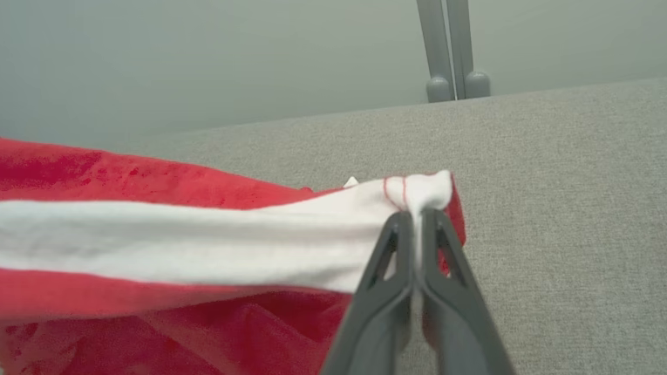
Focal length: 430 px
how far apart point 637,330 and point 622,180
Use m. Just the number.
0.120
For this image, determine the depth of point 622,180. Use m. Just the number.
0.285
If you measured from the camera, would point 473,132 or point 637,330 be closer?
point 637,330
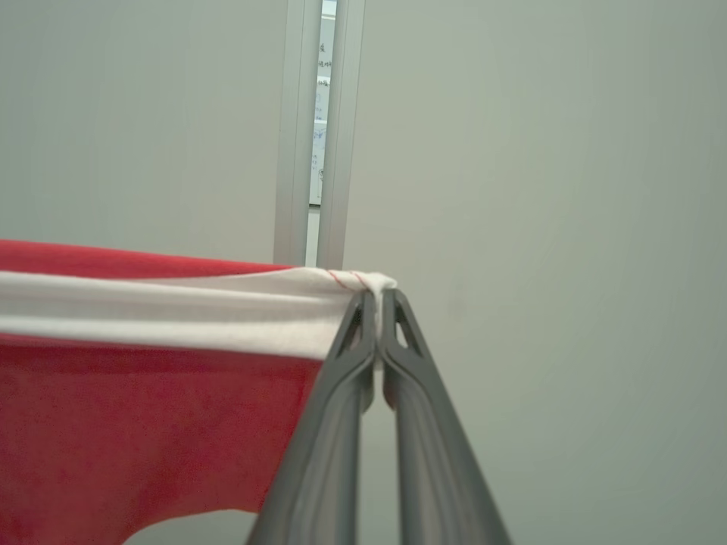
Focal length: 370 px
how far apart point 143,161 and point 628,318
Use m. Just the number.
0.632
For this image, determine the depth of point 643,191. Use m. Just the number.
0.461
